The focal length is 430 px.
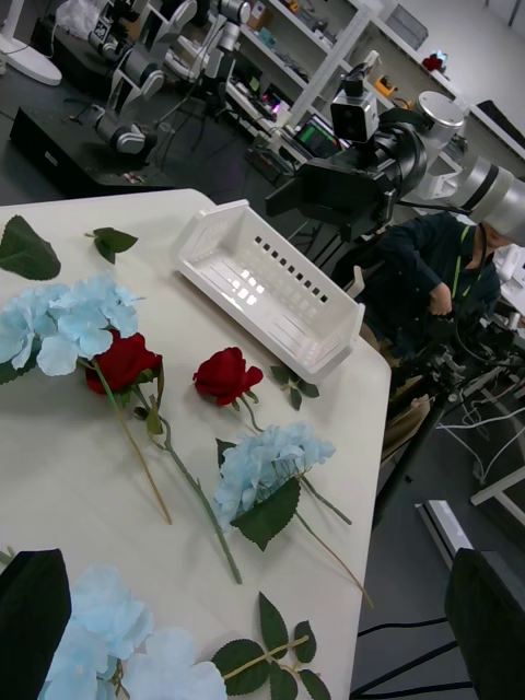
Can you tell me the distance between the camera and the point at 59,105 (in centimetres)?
288.9

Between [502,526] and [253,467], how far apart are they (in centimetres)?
279.7

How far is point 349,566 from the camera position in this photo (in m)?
0.567

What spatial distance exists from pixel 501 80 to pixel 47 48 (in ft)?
14.729

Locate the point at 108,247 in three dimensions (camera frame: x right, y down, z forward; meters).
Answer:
(-0.246, -0.167, 0.697)

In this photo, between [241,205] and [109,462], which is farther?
[241,205]

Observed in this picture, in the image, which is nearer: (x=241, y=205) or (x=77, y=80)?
(x=241, y=205)

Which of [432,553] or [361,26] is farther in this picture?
[361,26]

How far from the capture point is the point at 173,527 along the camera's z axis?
44.6cm

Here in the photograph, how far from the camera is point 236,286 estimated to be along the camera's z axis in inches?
35.27

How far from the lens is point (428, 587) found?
1845mm

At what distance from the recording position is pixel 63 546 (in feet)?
1.211

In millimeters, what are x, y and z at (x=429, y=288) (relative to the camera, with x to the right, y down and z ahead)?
(609, -223, 1541)

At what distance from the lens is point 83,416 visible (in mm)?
470

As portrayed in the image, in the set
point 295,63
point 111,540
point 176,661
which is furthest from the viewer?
point 295,63

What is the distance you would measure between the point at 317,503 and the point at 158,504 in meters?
0.253

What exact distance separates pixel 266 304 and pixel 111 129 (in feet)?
6.401

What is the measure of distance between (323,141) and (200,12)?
129.7cm

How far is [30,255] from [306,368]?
0.471 metres

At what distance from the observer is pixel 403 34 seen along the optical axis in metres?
4.787

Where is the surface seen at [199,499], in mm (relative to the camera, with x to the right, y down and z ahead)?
(-69, 171, 491)

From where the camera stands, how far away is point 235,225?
0.946m

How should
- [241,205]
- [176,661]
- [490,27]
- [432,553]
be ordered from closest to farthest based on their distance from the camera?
1. [176,661]
2. [241,205]
3. [432,553]
4. [490,27]
